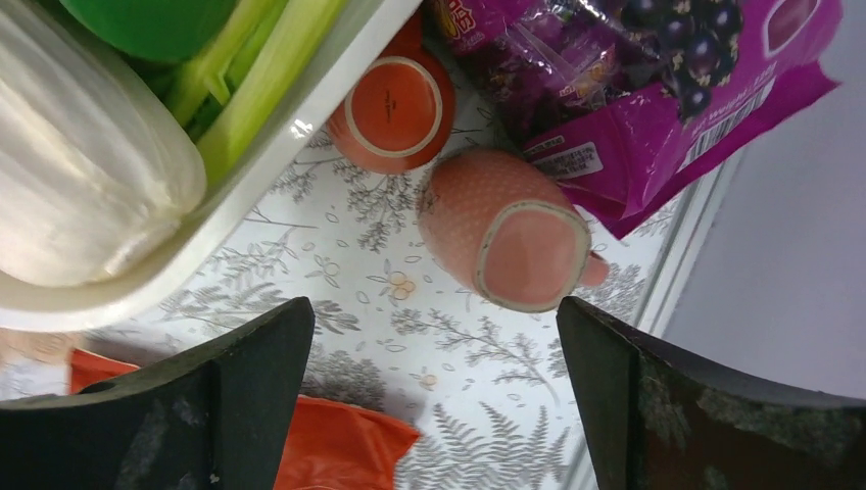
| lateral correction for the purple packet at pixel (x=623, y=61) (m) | 0.066 right |
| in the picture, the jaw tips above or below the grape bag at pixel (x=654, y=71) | below |
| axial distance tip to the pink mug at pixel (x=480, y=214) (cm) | 3.5 |
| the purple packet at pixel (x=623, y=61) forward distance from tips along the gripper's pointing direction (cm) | 6.8 |
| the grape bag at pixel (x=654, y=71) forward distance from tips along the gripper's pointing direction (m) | 0.064 |
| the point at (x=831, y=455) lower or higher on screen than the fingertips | lower |
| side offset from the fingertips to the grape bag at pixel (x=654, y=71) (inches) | 3.0 right |
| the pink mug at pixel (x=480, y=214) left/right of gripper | right |
